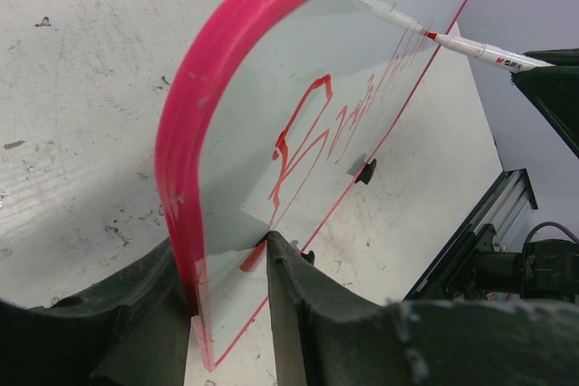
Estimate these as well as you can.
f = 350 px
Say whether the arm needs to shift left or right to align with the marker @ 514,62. Right
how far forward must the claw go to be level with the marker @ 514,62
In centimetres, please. ~11.2 cm
